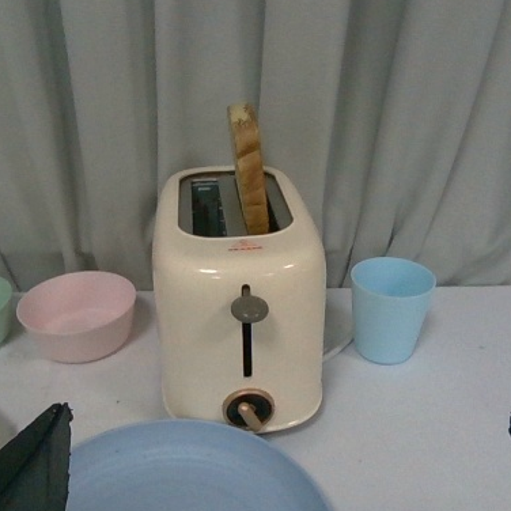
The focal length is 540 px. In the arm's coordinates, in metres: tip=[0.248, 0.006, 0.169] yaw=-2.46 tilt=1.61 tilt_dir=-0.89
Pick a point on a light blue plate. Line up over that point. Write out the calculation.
Light blue plate: at (186, 510)
Where the gripper would land: below the picture
Offset right in the picture ≈ -0.042 m
Offset up in the picture ≈ 0.180 m
Picture right, in the arm's axes = (cos(yaw), sin(yaw)) = (cos(-2.46), sin(-2.46)) = (-0.777, -0.630)
Picture up, in the arm's axes = (-sin(yaw), cos(yaw)) = (0.630, -0.777)
Move = offset right · picture right + offset up · picture up = -0.042 · (-0.777, -0.630) + 0.180 · (0.630, -0.777) = (0.146, -0.113) m
Target = tip + move = (0.248, 0.006) + (0.146, -0.113) = (0.394, -0.107) m
Length of the move = √(0.146² + (-0.113)²) = 0.185 m
Lined up before moving (within 0.02 m)? 0.185 ≥ 0.02, so no
